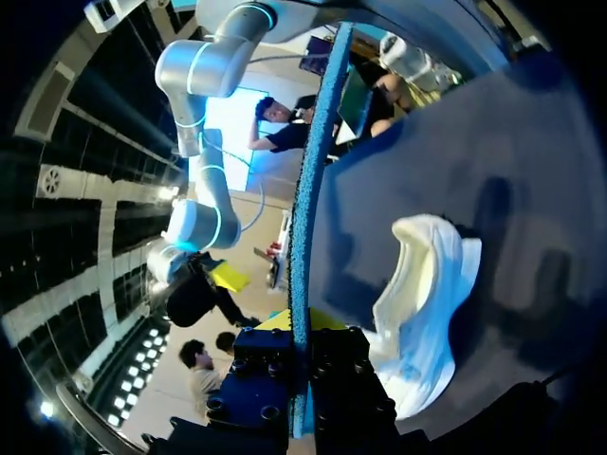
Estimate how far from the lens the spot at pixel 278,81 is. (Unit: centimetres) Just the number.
195.6
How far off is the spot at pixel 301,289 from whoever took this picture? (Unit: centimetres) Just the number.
7.4
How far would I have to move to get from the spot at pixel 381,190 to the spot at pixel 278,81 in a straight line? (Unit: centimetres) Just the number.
237.4
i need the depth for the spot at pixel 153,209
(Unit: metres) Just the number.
4.947
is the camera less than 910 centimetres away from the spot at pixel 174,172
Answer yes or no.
yes
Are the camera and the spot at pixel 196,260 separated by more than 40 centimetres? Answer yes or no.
no
